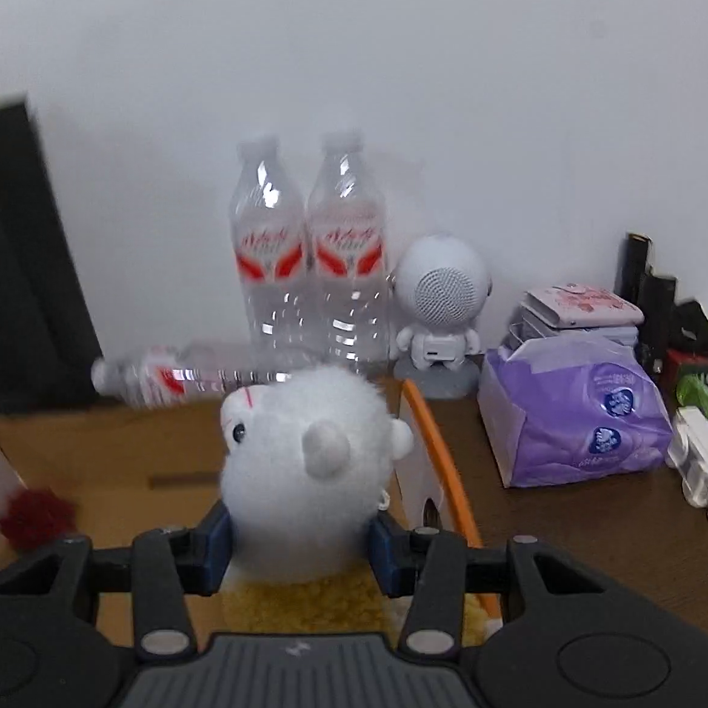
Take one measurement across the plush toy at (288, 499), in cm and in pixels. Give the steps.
Real size ≈ 4.6 cm
Opposite edges: (222, 498), (388, 501)
Size in pixels = sqrt((388 - 222)^2 + (501 - 498)^2) = 166 px
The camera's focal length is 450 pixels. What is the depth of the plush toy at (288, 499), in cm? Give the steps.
Distance from the camera = focal length * real size / size in pixels = 450 * 4.6 / 166 = 12.5 cm
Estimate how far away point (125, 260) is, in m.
0.400
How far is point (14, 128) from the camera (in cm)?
28.6
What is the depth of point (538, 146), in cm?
31.6
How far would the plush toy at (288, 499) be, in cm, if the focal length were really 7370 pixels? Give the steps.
Distance from the camera = focal length * real size / size in pixels = 7370 * 4.6 / 166 = 204.2 cm
